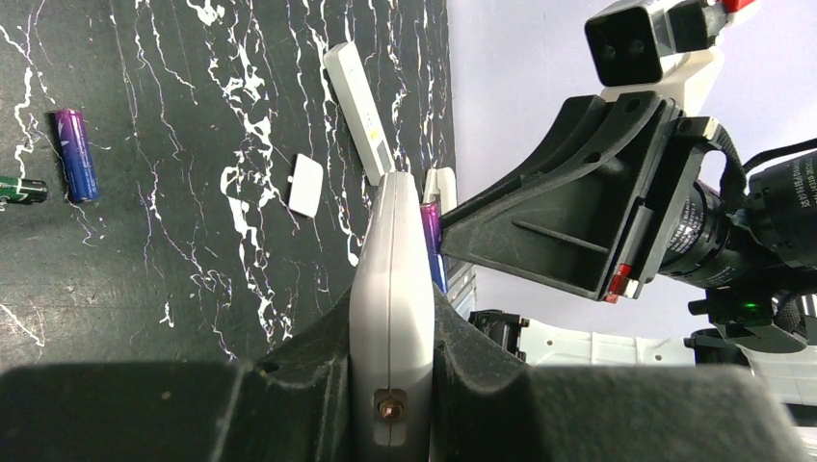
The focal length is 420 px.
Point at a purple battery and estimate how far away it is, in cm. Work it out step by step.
Location: (72, 134)
Endpoints: (67, 109), (86, 200)
Size in the image = √((86 − 67)² + (200 − 109)²) = 93 px
Physical size ≈ 4.3 cm
Depth = focal length × physical size / size in the image = 420 × 4.3 / 93 = 19.4 cm
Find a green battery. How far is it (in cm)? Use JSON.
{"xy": [21, 190], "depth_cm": 17.5}
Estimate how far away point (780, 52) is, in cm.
59.3
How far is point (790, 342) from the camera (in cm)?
25.7
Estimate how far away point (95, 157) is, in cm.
21.0
